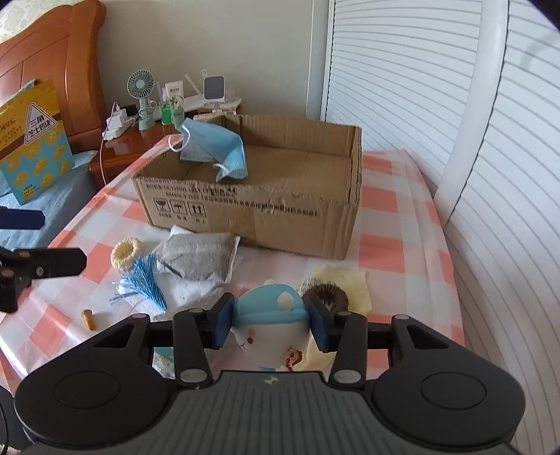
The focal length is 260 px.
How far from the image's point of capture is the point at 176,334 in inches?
3.00

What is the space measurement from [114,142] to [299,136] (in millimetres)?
638

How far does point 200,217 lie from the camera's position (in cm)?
28.6

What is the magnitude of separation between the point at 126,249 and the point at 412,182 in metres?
0.462

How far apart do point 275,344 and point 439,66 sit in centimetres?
52.7

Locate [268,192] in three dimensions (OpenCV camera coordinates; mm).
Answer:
(-3, -44, 239)

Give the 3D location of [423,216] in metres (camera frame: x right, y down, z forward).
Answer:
(0.227, -0.036, 0.342)

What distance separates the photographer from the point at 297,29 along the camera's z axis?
764 millimetres

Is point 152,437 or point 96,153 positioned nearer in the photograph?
point 152,437

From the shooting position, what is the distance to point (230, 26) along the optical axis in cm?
72.8

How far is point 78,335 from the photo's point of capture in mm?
208

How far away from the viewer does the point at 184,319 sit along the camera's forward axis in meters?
0.087

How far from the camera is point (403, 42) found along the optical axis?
39.8 cm

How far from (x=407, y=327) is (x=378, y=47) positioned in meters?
0.715

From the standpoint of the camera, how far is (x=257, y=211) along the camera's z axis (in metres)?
0.257

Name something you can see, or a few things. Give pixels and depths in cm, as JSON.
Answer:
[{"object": "open cardboard box", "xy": [252, 214], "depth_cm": 26.3}, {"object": "plush toy", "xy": [268, 336], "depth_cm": 11.4}, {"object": "blue face mask", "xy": [214, 144], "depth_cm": 36.7}, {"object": "checked tablecloth", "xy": [403, 266], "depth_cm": 27.3}, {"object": "yellow cloth", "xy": [350, 284], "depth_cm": 26.0}, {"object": "brown scrunchie", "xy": [327, 292], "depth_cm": 23.8}]

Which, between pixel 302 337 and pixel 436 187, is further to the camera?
pixel 436 187

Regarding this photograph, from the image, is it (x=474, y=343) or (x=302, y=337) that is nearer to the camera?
(x=302, y=337)
